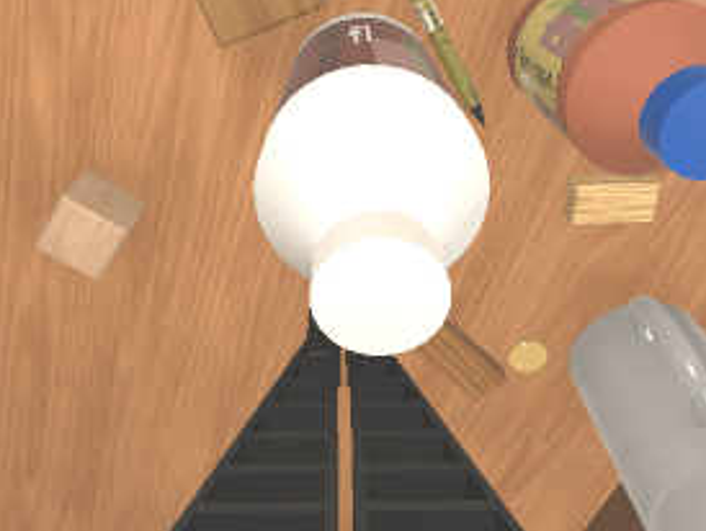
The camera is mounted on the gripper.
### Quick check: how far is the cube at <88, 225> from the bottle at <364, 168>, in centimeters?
I'd say 18.1cm.

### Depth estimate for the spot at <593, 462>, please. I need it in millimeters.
About 405mm from the camera.

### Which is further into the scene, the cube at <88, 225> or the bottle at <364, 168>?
The farther one is the cube.

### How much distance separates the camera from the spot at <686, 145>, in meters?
Its depth is about 0.168m.

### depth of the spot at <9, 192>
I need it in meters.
0.302m or so.

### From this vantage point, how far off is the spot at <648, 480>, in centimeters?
Roughly 27.3cm from the viewpoint.

